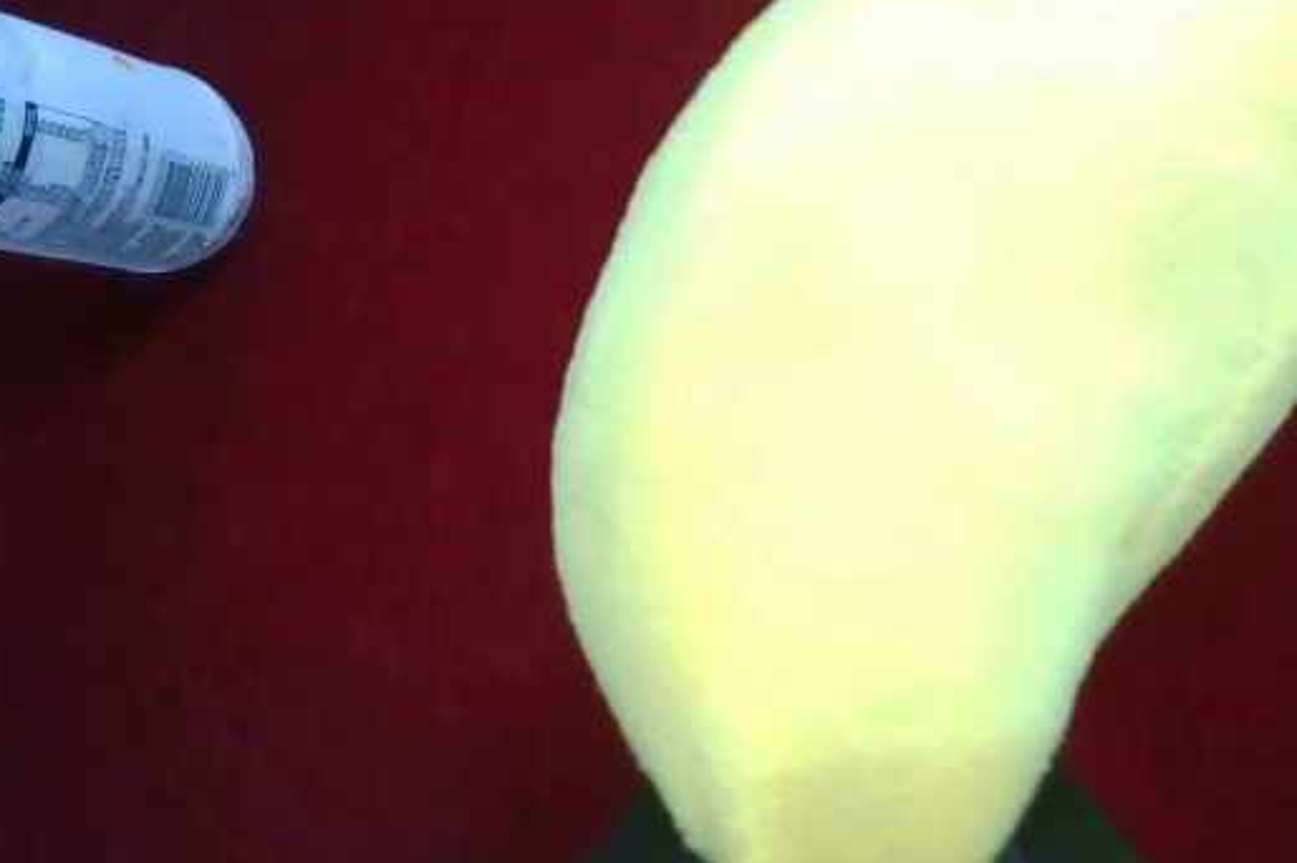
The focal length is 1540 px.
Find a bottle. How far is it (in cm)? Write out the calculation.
Position in the image: (112, 145)
Edge pixels: (94, 264), (126, 57)
Size in the image = √((126 − 94)² + (264 − 57)²) = 209 px
Actual size ≈ 4.5 cm
Distance from the camera = focal length × actual size ÷ size in the image = 1540 × 4.5 ÷ 209 = 33.2 cm
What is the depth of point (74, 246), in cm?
33.0
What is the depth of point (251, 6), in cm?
37.3
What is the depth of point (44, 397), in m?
0.388
